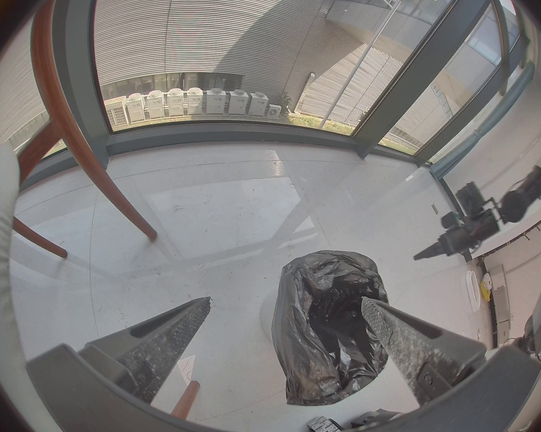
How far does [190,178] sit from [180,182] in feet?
0.126

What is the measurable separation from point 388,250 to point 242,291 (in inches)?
27.86

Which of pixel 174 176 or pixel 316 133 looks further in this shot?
pixel 316 133

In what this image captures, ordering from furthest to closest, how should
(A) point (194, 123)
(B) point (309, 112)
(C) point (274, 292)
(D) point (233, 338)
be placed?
(B) point (309, 112) > (A) point (194, 123) > (C) point (274, 292) > (D) point (233, 338)

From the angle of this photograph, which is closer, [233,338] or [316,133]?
[233,338]

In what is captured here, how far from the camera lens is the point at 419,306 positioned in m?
0.561

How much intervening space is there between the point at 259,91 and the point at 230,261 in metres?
0.699

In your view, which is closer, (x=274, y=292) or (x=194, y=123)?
(x=274, y=292)

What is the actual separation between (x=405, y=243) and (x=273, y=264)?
816mm

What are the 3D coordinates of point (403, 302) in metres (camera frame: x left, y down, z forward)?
(-0.621, 0.405, 0.548)

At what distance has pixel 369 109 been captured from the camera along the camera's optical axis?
0.834 meters

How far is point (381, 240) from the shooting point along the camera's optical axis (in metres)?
0.680

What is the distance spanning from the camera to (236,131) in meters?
0.658

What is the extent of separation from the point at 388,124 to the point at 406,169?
89.3cm

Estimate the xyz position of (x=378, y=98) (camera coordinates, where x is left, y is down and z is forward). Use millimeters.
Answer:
(-673, -760, 751)

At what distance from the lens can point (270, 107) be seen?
2.260 ft

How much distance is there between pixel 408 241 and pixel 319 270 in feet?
2.962

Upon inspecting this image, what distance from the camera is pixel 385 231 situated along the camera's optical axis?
0.723m

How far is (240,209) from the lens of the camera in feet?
1.780

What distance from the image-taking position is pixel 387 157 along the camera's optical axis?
1.255 m

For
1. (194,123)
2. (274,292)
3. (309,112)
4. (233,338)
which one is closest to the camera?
(233,338)

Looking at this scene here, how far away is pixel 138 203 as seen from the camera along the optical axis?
0.446m

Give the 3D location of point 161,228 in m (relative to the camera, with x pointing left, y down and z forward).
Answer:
(0.333, 0.034, 0.436)
